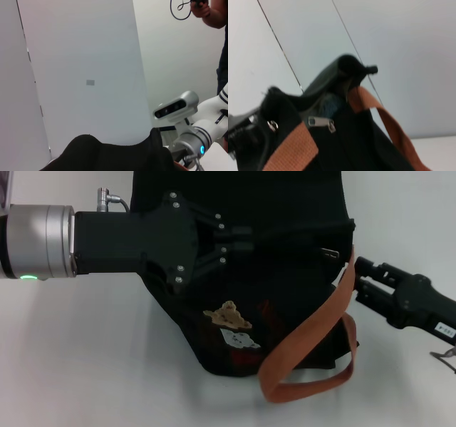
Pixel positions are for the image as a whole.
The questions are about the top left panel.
Guess how far the pale wall at (82,71) is from the lens. (Unit: mm)
815 mm
Taking depth into account, what's the distance between the pale wall at (82,71) and point (161,54) in mm?
1202 mm
Between point (220,153) and point (5,147), which is further from where the shot was taken?
Point (220,153)
What's the camera depth reading for point (67,83) in mm?
824 mm
How far off is point (68,113) from whoever took this picture in mm?
837 mm
Can you estimate how far point (67,83) is from point (68,113) in mm?
118 mm
Between point (220,153) and point (5,147), what's the distance in mm?
656 mm
